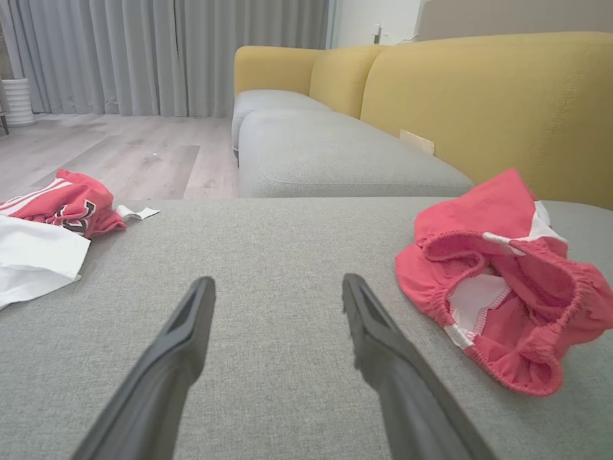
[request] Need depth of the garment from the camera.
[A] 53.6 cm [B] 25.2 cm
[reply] B
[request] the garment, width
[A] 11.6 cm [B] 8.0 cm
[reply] A
